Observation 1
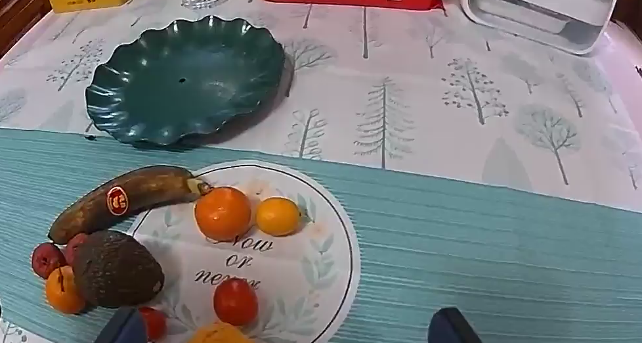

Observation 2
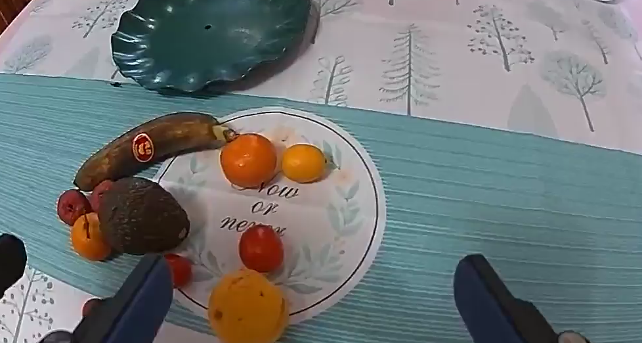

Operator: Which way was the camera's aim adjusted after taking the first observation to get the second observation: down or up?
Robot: Down.
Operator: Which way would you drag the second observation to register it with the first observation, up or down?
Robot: Down.
